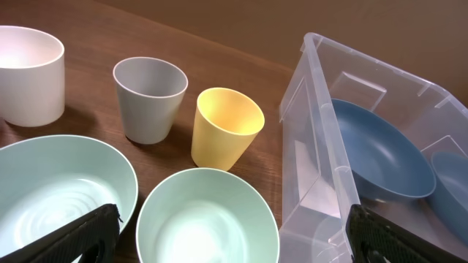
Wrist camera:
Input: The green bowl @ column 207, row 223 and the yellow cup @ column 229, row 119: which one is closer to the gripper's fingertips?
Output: green bowl
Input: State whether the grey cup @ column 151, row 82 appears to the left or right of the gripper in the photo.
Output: left
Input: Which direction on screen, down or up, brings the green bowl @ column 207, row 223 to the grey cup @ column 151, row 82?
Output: up
